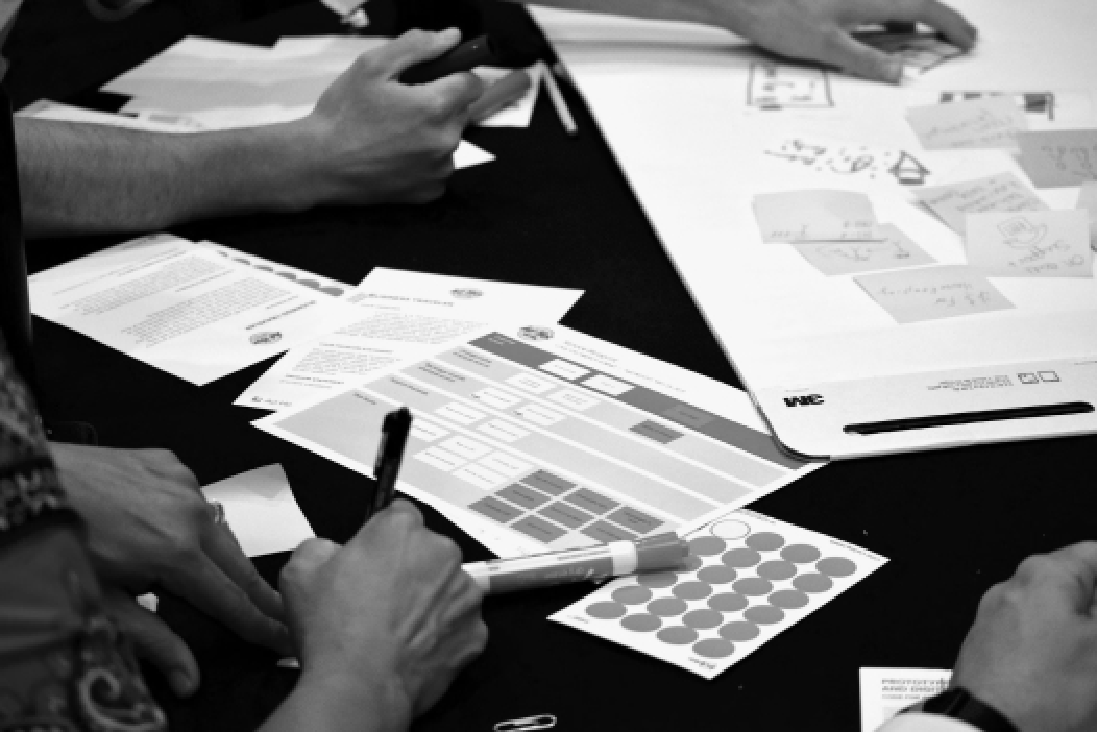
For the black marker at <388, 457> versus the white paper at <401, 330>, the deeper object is the white paper.
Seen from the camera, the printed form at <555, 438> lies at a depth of 1.26 m.
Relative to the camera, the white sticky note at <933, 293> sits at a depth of 1.41 m.
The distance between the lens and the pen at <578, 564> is 1.15 m.
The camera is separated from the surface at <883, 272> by 1.43 m.
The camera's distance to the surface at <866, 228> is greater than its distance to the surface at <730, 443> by 0.23 m.
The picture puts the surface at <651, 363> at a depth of 1.34 m.
